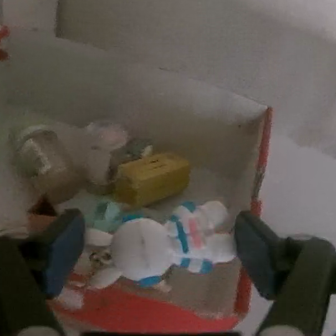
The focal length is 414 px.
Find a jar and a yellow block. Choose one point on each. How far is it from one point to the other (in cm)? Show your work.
Jar: pixel (44, 157), depth ≈ 35.1 cm
Yellow block: pixel (152, 180), depth ≈ 35.4 cm
Gap in the image plane ≈ 9.7 cm
Depth gap = 35.4 - 35.1 = 0.3 cm
Straight-line distance = sqrt(gap in the image plane^2 + depth gap^2) = sqrt(9.7^2 + 0.3^2) = 9.7 cm
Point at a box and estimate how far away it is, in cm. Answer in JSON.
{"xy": [252, 177], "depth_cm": 32.3}
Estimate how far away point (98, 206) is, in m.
0.34
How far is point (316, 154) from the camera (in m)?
0.48
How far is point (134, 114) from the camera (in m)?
0.41
